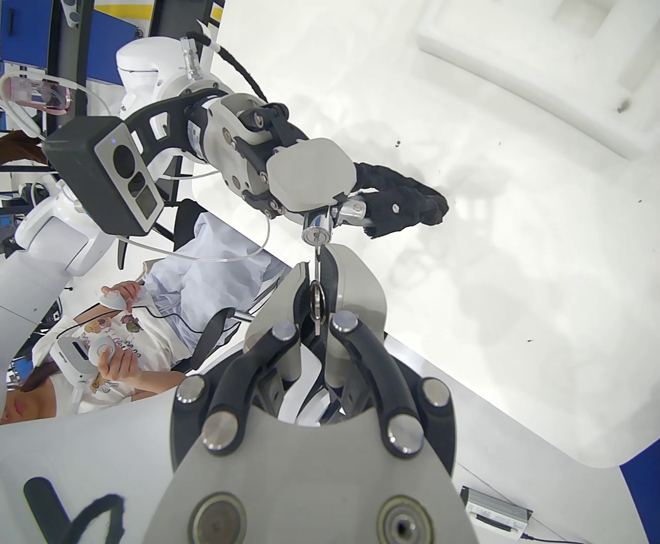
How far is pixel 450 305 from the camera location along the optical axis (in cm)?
38.7

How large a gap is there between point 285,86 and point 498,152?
1.237 ft

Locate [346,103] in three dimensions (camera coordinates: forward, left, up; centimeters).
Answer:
(39.9, -4.3, 26.8)

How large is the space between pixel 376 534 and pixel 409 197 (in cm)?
18.5

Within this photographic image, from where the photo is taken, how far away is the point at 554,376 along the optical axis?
0.331m

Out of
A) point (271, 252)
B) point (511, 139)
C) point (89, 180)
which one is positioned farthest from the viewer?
point (271, 252)

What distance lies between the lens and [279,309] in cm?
9.7

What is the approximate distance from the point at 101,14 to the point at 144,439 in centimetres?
223.2

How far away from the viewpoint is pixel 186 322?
758 millimetres

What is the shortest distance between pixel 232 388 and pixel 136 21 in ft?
8.347

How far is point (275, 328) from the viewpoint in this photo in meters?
0.083

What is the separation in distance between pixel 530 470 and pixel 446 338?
3.631 ft

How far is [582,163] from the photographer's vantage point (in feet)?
0.888

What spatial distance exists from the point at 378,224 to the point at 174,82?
0.702ft

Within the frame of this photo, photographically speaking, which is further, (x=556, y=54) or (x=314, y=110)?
(x=314, y=110)

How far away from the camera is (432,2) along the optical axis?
27.6 centimetres

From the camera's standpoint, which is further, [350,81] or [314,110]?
[314,110]

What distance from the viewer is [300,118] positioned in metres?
0.447

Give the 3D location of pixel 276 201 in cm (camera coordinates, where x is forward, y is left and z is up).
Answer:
(17.9, 3.3, 4.6)

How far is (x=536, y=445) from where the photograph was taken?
2.907 ft

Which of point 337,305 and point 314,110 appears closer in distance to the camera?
point 337,305

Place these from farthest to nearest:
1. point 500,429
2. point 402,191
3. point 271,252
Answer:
point 500,429 → point 271,252 → point 402,191

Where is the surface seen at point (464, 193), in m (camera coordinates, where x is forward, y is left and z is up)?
(0.345, -0.207, 0.103)
